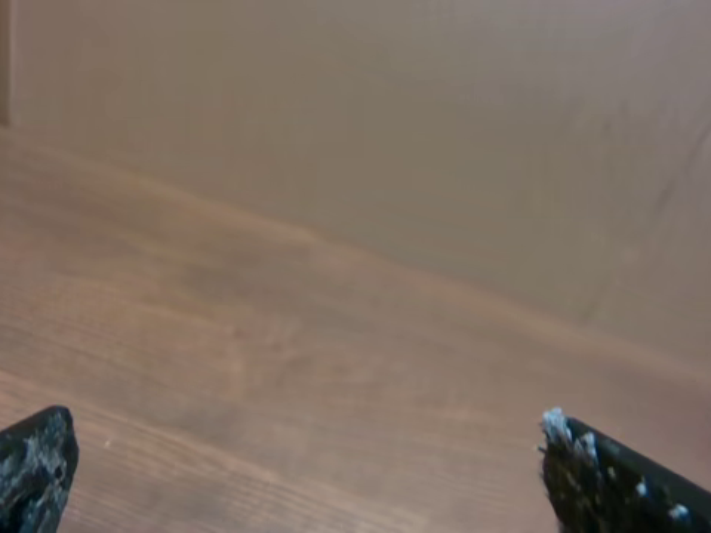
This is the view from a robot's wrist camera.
What is the distance between point x=178, y=361 and point x=18, y=172, measured point to point (centimetres)? -> 35.8 centimetres
Need to know the nearer one: point x=168, y=274 or point x=18, y=172. -> Point x=168, y=274
Depth reading at point x=538, y=224 (centimetres)? -> 60.8 centimetres
